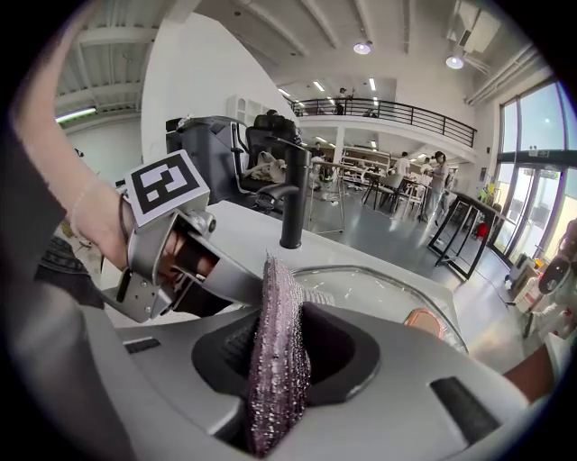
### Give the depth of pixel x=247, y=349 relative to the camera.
67 millimeters

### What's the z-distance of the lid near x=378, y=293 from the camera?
176 millimeters

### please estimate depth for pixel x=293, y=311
84 millimeters

